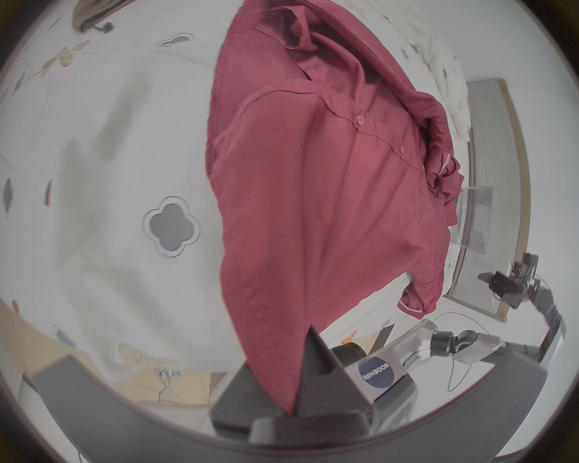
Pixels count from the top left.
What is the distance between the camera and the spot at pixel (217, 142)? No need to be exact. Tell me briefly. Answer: Looks like 4 in.
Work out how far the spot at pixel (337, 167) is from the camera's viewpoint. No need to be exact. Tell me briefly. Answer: Maybe 6 in.
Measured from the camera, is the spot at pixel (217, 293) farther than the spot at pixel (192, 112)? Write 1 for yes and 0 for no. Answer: 1
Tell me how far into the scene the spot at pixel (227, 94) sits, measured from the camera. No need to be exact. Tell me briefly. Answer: Close to 4 in.
